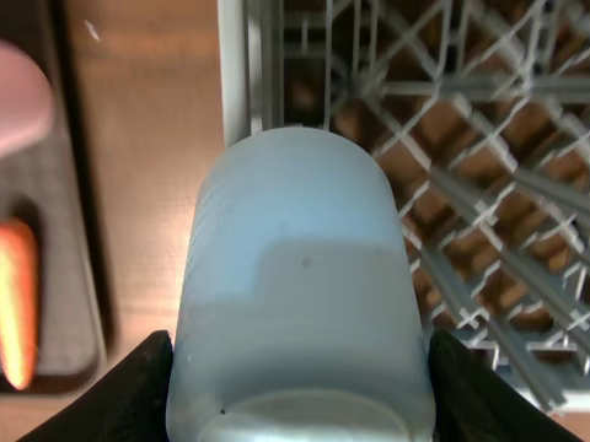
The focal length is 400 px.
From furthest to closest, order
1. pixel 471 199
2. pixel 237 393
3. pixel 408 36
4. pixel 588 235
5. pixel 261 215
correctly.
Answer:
pixel 588 235 → pixel 408 36 → pixel 471 199 → pixel 261 215 → pixel 237 393

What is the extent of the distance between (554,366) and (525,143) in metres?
0.171

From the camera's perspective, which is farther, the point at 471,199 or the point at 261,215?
the point at 471,199

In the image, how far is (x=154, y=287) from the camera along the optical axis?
0.301 m

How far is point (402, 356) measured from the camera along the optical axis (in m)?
0.077

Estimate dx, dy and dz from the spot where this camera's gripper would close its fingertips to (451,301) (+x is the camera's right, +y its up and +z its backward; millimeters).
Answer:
(76, -6, -104)

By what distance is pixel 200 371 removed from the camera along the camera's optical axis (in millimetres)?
76

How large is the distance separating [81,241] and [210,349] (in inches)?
9.86

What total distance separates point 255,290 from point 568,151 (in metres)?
0.251

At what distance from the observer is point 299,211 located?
93 millimetres

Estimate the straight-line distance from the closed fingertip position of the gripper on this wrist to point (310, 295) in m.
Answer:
0.025

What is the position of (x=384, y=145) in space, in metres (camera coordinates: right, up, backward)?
(0.054, 0.046, -0.240)

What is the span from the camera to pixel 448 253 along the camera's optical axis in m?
0.274

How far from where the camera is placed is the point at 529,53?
215mm

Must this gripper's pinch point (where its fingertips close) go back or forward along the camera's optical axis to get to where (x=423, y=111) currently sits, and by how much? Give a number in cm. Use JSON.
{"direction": "forward", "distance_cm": 13.5}

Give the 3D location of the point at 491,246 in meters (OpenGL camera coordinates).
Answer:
(0.136, -0.017, -0.270)

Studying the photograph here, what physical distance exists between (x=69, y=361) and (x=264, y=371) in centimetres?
31.7

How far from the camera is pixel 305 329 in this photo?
0.247 feet

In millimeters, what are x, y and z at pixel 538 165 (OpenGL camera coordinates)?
(149, 34, -237)

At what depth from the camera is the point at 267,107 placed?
192 millimetres

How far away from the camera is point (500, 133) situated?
24.7cm

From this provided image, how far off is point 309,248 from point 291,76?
0.180 m

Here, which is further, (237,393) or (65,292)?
(65,292)

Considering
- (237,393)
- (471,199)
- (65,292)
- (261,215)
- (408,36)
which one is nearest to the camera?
(237,393)

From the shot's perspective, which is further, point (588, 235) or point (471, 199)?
point (588, 235)

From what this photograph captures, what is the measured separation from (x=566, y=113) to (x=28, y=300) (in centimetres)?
37.2

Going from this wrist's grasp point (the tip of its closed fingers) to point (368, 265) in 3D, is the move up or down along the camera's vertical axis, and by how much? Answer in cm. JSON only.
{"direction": "up", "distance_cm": 2.5}
